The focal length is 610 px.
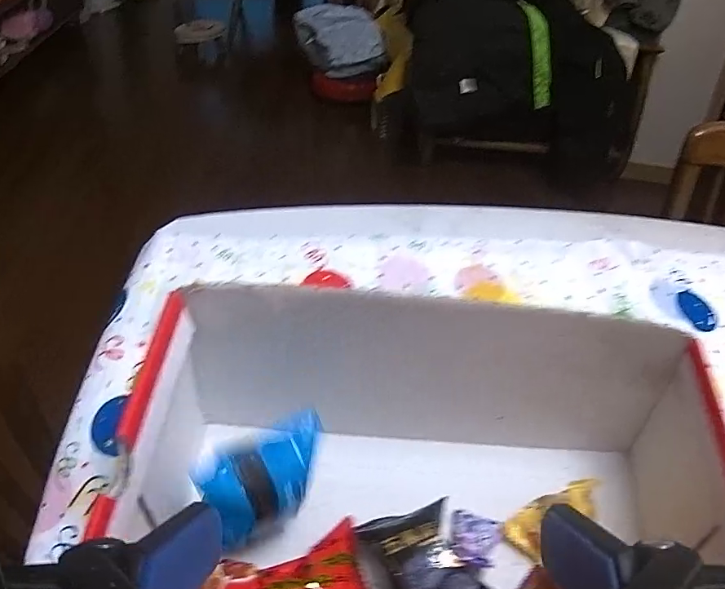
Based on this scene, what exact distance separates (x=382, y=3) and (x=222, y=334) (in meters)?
2.768

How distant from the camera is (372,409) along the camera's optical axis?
349 mm

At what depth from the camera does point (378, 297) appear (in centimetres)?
30.3

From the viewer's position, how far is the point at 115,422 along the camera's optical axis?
361mm

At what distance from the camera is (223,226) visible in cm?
53.1

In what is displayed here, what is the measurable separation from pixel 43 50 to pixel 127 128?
5.344 feet

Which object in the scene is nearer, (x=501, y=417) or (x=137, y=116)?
(x=501, y=417)

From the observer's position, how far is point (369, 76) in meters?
2.418

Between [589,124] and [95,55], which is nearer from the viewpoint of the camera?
[589,124]

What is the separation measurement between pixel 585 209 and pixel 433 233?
155.7cm

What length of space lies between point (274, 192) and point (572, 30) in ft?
3.560

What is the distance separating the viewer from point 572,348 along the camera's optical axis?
0.311 metres

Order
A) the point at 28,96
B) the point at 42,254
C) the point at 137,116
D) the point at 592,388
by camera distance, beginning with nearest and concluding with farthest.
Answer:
the point at 592,388 → the point at 42,254 → the point at 137,116 → the point at 28,96

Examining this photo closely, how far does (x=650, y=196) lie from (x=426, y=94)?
940 millimetres

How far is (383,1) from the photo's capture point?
8.732 ft

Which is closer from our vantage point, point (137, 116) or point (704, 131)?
point (704, 131)

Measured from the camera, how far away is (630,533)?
1.040ft

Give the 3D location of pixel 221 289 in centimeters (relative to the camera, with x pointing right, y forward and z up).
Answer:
(-7.1, 30.2, 0.4)

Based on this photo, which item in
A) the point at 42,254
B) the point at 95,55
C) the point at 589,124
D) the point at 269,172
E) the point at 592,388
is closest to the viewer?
the point at 592,388

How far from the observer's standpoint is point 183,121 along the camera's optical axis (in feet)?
7.706

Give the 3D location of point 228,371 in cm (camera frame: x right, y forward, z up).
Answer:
(-7.6, 33.6, -4.2)

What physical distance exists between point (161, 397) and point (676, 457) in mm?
268

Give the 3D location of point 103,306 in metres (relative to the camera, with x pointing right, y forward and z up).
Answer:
(-0.687, 1.515, -0.017)
